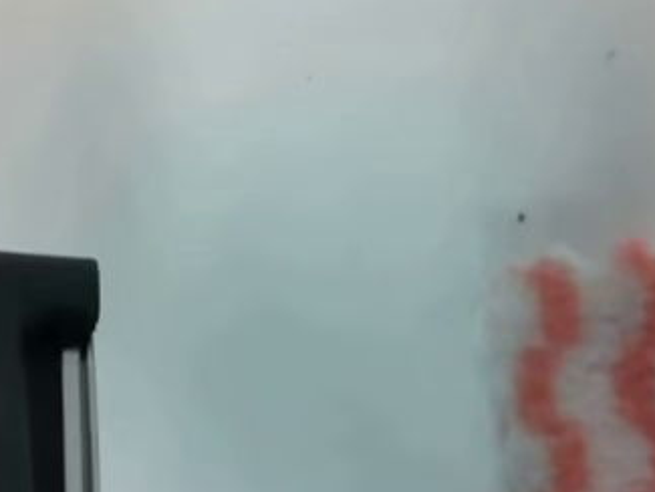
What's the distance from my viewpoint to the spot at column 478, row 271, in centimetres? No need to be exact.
19 centimetres
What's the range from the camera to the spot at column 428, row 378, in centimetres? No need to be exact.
19 centimetres
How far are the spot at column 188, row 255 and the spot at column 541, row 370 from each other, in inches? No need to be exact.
3 inches
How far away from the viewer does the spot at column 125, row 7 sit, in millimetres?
226 millimetres
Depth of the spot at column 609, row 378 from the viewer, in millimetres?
150 millimetres
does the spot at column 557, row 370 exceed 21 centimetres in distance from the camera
no
